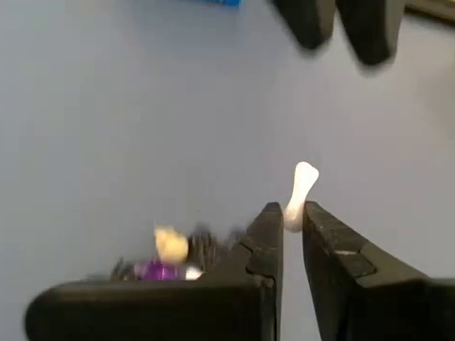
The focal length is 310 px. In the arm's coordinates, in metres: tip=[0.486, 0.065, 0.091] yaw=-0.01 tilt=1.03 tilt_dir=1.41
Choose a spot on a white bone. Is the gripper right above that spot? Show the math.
White bone: pixel (306, 173)
Where the gripper would land: (243, 292)
Gap right in the image: about 0.004 m
Gap up in the image: about 0.016 m
Image right, in the arm's axes = (cos(yaw), sin(yaw)) = (cos(-0.01), sin(-0.01)) = (1.000, -0.010)
Image up, in the arm's axes = (-sin(yaw), cos(yaw)) = (0.010, 1.000)
Move = gap right * image right + gap up * image up = 0.004 * (1.000, -0.010) + 0.016 * (0.010, 1.000) = (0.004, 0.016) m
Goal = tip + move = (0.486, 0.065) + (0.004, 0.016) = (0.490, 0.081) m
Distance to move = sqrt(0.004^2 + 0.016^2) = 0.016 m
Lined up (within 0.02 m)? 0.016 < 0.02, so yes
